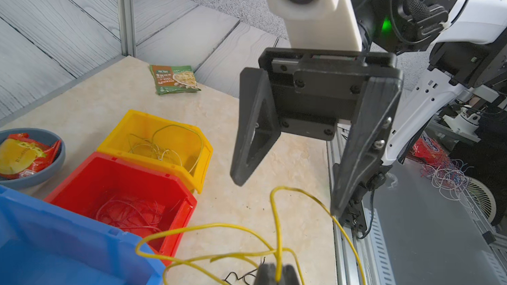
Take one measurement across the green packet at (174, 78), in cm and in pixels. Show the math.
Physical size ≈ 11.7 cm
Edge pixels: (155, 80), (194, 77)
Size in pixels = sqrt((194 - 155)^2 + (80 - 77)^2) = 39 px
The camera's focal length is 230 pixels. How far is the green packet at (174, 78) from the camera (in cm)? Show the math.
Distance from the camera = focal length * physical size / size in pixels = 230 * 11.7 / 39 = 69.0 cm
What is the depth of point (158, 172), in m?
0.376
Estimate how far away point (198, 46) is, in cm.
74.2
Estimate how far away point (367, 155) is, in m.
0.136
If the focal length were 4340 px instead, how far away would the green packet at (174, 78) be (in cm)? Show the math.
Distance from the camera = focal length * physical size / size in pixels = 4340 * 11.7 / 39 = 1302.0 cm
